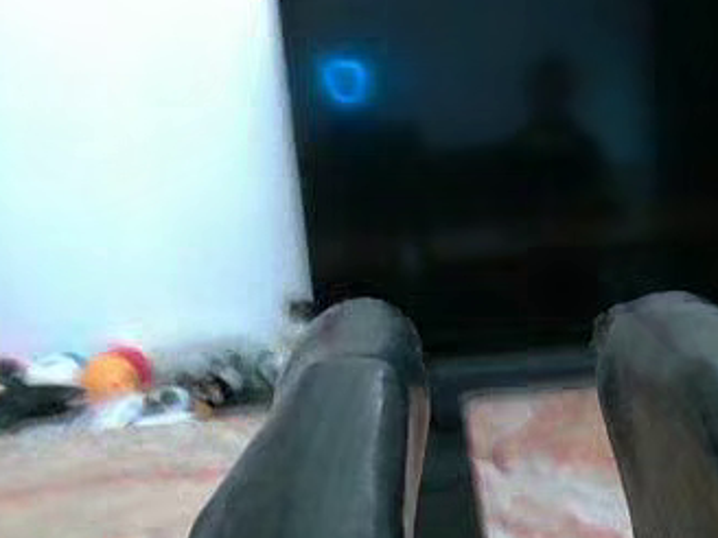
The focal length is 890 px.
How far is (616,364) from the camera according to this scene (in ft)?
0.302

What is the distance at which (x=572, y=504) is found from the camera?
2.034 ft

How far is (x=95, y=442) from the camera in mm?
904

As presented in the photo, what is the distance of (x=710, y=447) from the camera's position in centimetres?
6.6

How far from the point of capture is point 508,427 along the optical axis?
2.610 ft
